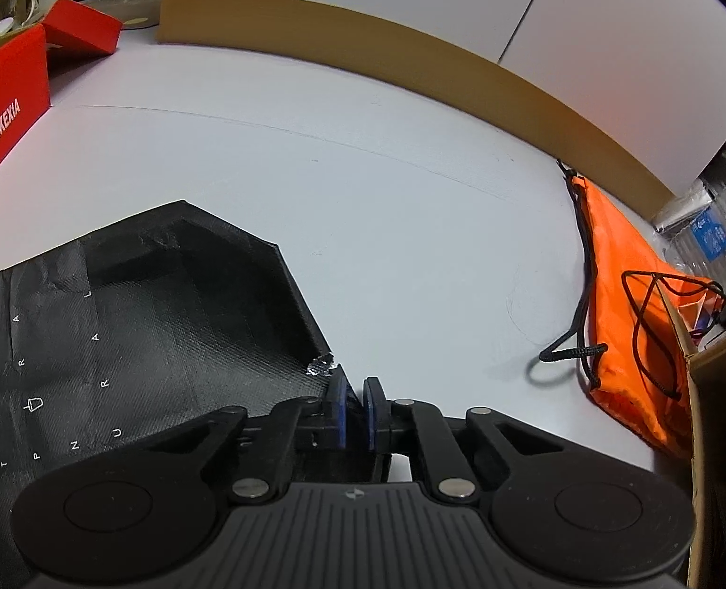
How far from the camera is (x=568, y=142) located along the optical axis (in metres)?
0.45

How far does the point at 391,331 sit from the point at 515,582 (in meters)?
0.16

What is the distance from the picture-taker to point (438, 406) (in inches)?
6.89

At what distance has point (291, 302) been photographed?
0.17 meters

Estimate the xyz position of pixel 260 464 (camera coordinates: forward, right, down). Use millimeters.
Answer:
(63, -21, 34)

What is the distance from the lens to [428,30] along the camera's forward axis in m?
0.34

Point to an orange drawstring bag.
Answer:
(629, 333)

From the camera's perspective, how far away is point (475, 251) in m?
0.26

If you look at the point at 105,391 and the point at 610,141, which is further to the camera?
the point at 610,141

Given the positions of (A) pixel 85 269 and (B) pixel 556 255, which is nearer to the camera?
(A) pixel 85 269

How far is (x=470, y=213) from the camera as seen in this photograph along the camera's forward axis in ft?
0.94

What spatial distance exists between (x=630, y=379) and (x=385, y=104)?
0.38m

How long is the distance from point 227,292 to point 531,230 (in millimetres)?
279

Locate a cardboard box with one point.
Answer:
(709, 408)

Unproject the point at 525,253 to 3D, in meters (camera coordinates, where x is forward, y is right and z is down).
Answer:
(0.281, 0.142, -0.036)

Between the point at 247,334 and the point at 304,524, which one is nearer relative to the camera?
the point at 304,524

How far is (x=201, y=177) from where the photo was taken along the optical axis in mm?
216

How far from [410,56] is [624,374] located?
43.4cm

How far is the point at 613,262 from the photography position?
1.061 feet
